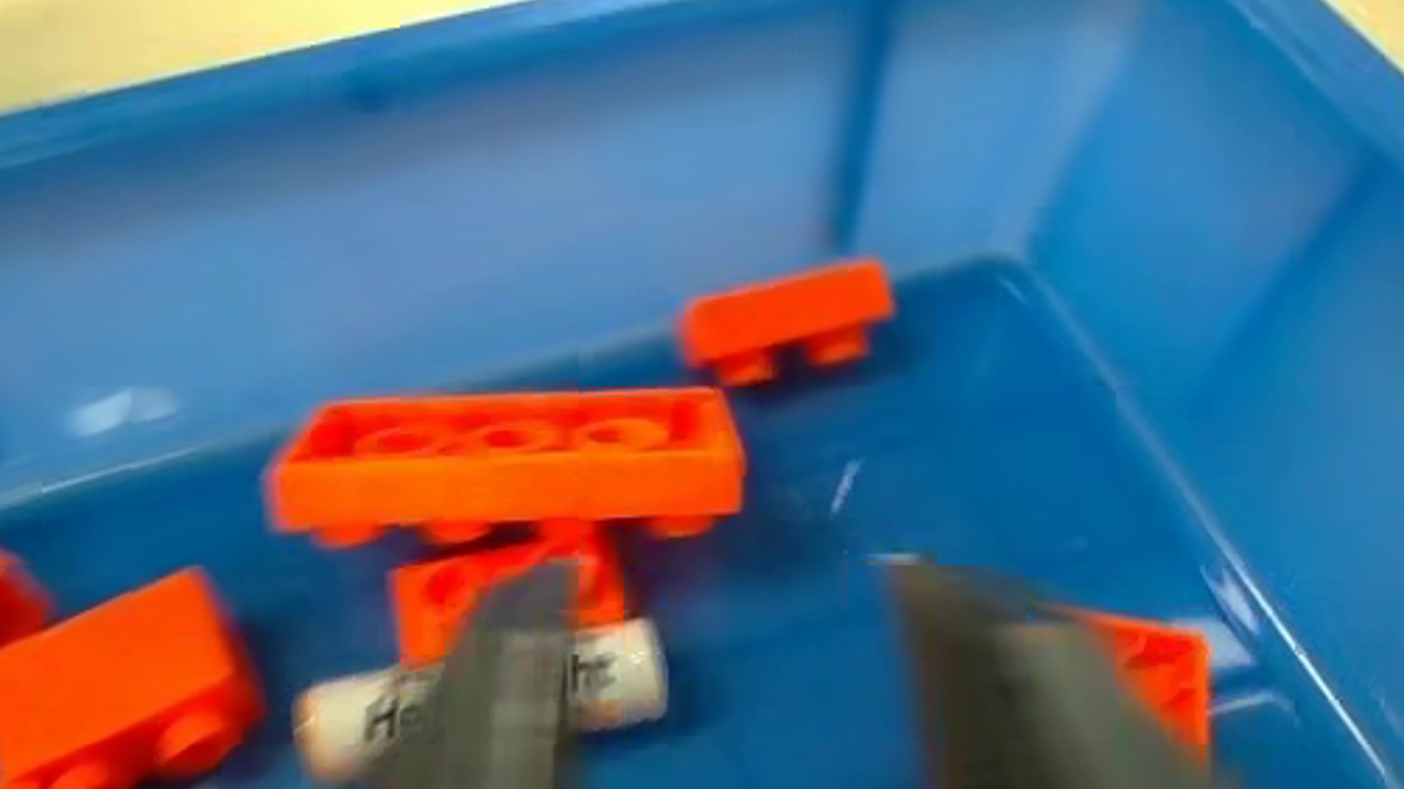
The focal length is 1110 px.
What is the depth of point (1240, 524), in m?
0.17
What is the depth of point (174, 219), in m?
0.15
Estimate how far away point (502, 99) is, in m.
0.15
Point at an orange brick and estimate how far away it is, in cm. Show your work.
Location: (135, 689)
Endpoints: (75, 619), (144, 772)
Span in pixels = sqrt((144 - 75)^2 + (772 - 619)^2) = 168 px
Actual span: about 2.3 cm
Depth = focal length * actual span / span in pixels = 1110 * 2.3 / 168 = 15.2 cm
